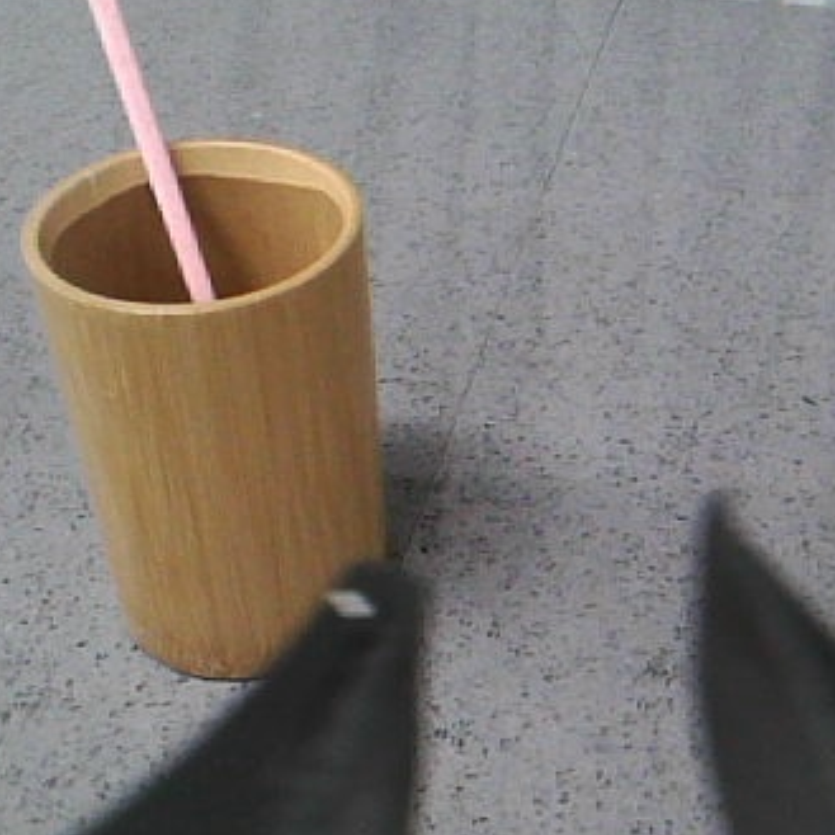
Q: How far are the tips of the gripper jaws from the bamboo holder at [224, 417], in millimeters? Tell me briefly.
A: Looks like 200 mm.
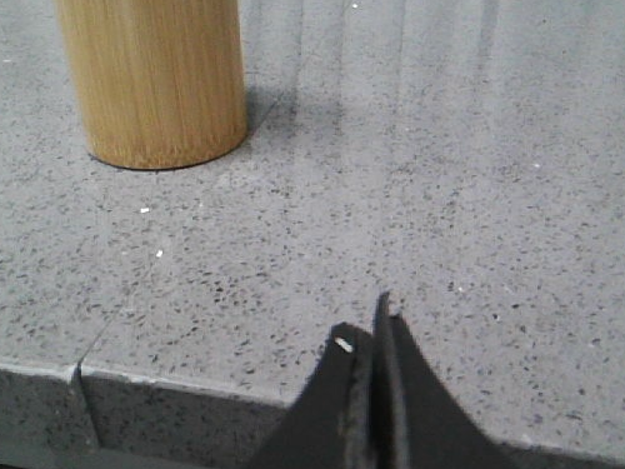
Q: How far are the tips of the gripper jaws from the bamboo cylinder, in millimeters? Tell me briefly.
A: Looks like 198 mm.
